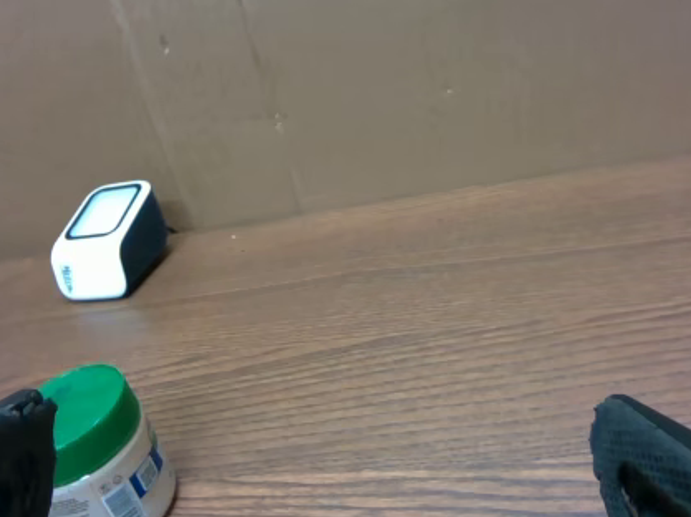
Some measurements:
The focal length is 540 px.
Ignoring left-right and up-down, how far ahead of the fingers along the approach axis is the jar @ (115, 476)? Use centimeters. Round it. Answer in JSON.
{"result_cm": 12}
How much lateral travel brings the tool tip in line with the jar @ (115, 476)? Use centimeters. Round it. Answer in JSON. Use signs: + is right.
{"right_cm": -12}
